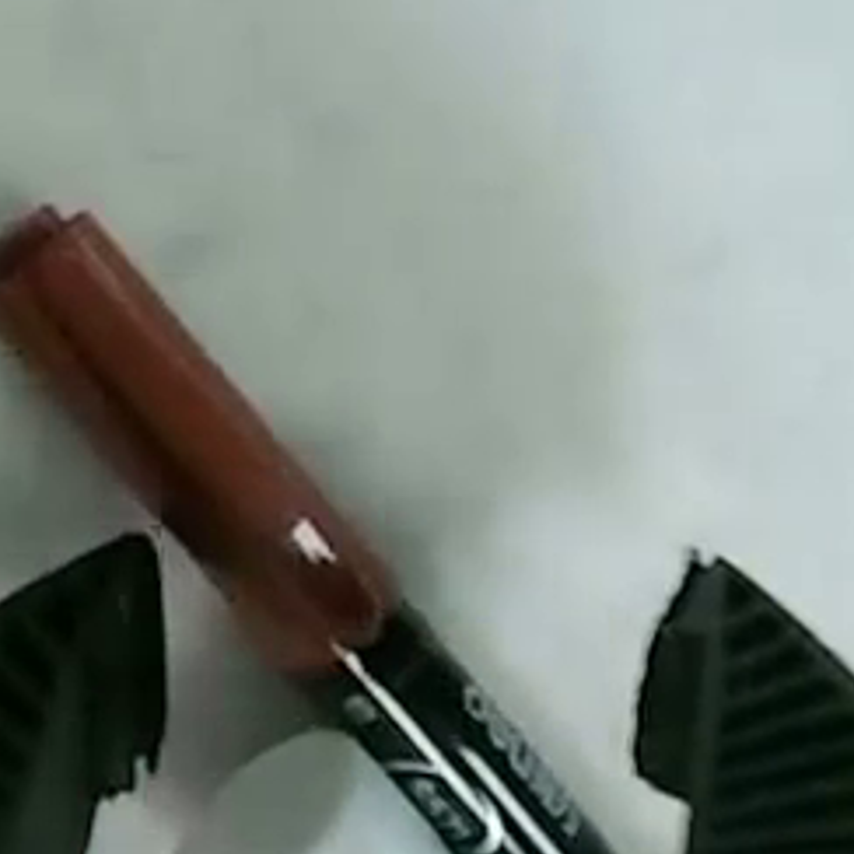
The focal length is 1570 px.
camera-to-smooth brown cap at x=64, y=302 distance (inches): 5.3
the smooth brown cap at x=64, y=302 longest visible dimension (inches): 1.9
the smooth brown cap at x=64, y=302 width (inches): 0.5
